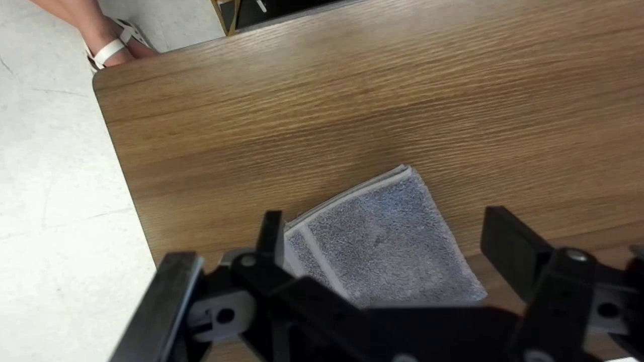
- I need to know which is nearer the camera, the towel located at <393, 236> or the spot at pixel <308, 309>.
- the spot at pixel <308, 309>
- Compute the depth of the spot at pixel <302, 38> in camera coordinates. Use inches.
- 14.3 in
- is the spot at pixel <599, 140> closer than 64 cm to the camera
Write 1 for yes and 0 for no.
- 1
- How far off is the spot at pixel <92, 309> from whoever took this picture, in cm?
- 126.6 cm
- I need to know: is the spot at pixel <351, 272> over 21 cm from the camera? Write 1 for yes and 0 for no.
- 1
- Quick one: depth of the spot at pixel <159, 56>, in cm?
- 37.5 cm
